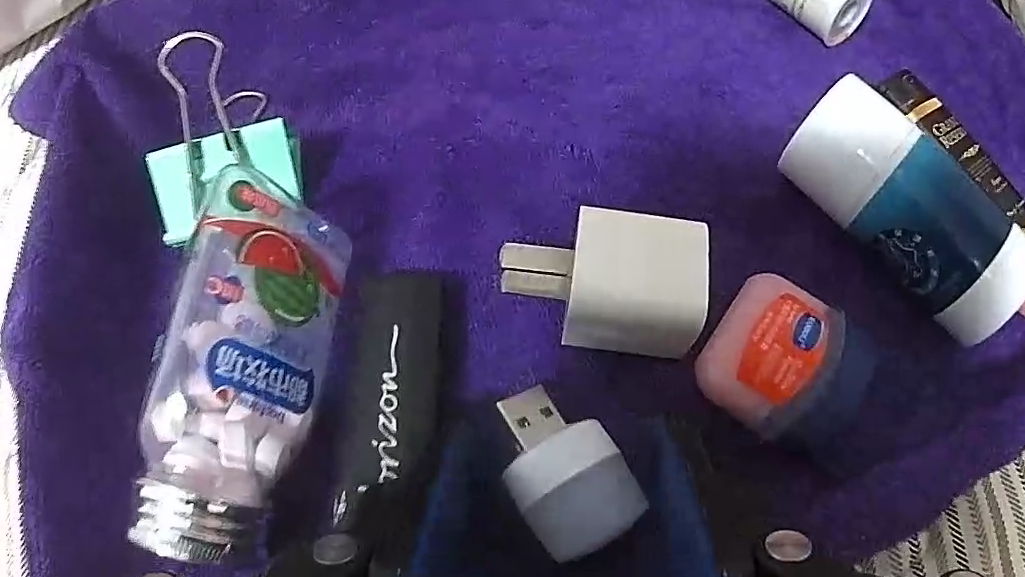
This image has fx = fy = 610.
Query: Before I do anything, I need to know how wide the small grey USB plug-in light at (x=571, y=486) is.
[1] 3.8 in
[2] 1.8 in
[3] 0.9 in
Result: [3] 0.9 in
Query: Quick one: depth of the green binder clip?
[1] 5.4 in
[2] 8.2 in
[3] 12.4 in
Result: [1] 5.4 in
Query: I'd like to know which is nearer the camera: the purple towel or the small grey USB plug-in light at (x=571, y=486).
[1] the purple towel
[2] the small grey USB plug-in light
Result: [2] the small grey USB plug-in light
